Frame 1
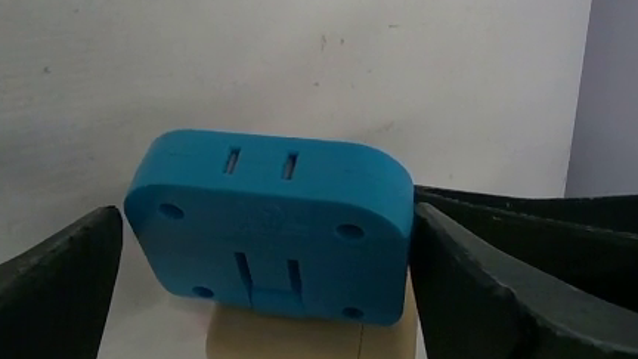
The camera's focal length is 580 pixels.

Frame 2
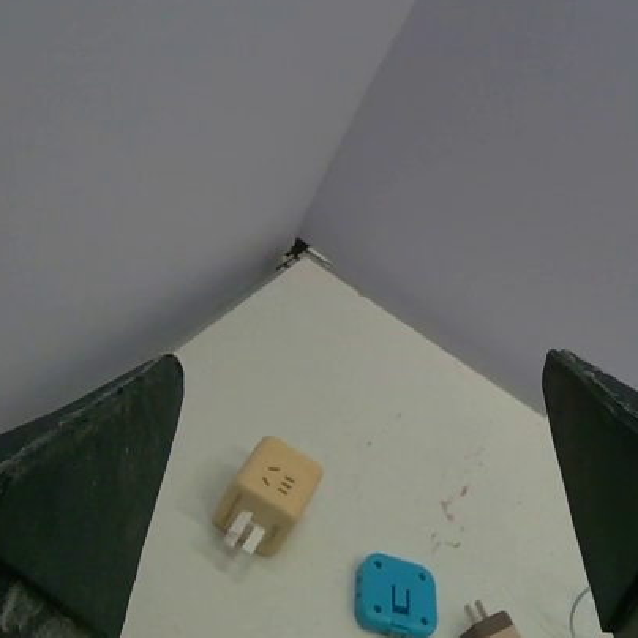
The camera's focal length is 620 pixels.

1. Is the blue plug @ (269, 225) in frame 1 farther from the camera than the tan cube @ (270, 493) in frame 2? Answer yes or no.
No
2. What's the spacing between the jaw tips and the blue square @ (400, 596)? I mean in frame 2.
39.6 centimeters
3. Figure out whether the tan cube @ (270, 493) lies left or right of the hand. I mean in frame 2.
Left
